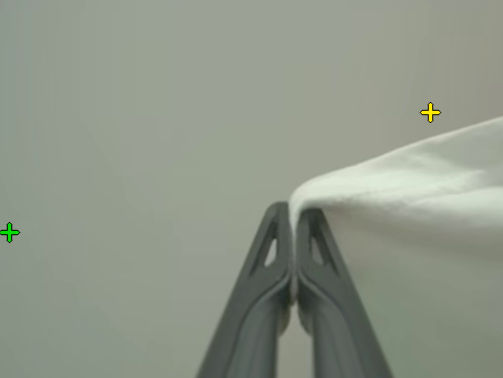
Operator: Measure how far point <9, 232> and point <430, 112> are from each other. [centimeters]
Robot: 34.3
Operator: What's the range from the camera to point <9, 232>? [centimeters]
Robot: 33.9
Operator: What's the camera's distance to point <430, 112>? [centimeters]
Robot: 27.6
